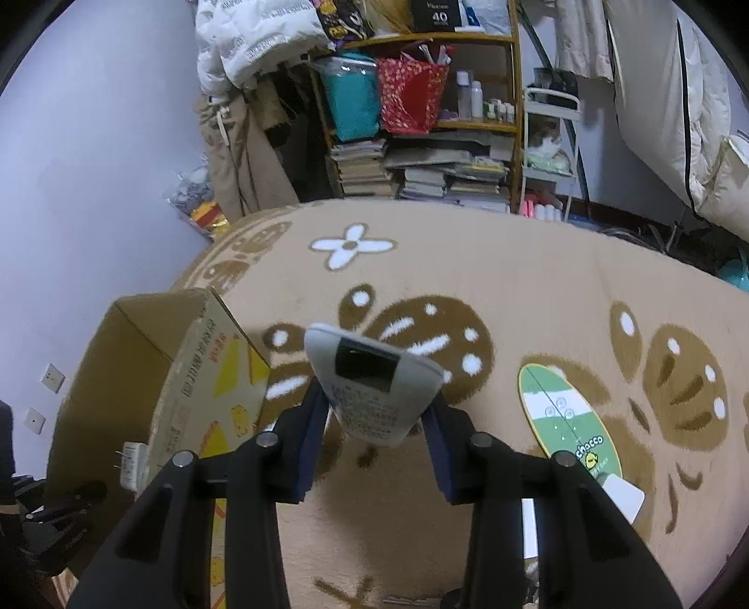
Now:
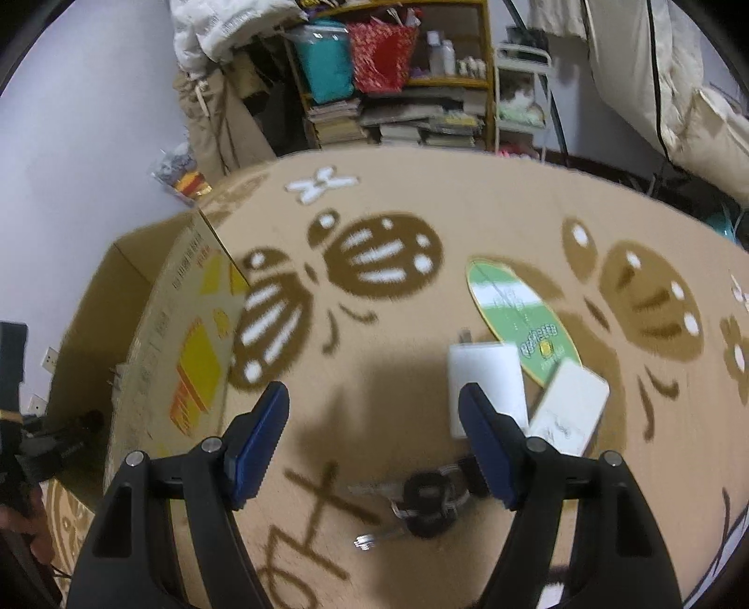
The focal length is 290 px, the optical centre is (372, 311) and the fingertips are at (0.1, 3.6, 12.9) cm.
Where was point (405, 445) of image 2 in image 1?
[444, 563]
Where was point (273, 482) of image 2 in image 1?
[303, 589]
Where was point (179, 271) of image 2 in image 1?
[189, 373]
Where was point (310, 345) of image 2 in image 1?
[343, 455]
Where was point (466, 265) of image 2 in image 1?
[517, 368]
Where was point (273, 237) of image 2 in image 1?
[298, 311]
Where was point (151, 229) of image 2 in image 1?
[158, 298]
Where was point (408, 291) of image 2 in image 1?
[455, 397]
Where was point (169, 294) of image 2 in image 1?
[179, 402]
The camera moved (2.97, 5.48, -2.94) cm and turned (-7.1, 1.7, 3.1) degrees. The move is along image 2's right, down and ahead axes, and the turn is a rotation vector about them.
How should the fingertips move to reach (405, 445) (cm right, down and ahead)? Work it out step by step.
In image 1: (444, 563)
Lens distortion: too large to triangulate
Estimated depth ≈ 18.3 cm
Right of the camera ≈ 2.2 cm
Down from the camera ≈ 9.2 cm
Offset = (right, down, depth) − fingertips = (2.2, 9.2, 18.3) − (0.1, 3.6, 12.9) = (2.1, 5.6, 5.4) cm
Between the fingers? no
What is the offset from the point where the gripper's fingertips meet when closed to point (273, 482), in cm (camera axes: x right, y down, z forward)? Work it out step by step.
In image 1: (303, 589)
Lens distortion: too large to triangulate
Estimated depth ≈ 18.0 cm
Right of the camera ≈ -7.5 cm
Down from the camera ≈ 12.8 cm
Offset = (right, down, depth) − fingertips = (-7.5, 12.8, 18.0) − (0.1, 3.6, 12.9) = (-7.6, 9.2, 5.1) cm
Between the fingers? no
